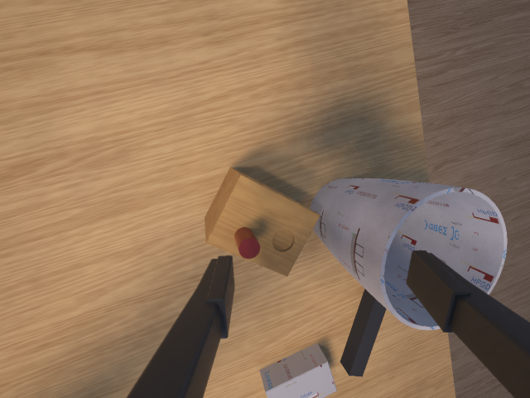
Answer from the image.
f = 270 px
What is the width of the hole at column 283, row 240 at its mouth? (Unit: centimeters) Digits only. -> 1.7
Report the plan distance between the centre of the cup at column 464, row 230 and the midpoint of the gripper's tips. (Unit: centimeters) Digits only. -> 10.0
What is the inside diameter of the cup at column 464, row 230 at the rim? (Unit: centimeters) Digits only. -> 8.6
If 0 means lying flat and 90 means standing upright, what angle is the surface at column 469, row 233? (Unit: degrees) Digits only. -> 88
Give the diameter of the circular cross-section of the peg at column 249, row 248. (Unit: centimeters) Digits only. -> 1.4
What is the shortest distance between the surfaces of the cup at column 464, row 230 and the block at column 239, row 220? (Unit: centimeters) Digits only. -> 1.5
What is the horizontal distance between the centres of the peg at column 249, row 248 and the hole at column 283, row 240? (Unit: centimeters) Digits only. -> 3.0
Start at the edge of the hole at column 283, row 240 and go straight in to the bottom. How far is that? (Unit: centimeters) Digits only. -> 0.3
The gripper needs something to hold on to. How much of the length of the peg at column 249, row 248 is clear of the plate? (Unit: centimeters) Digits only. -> 2.4
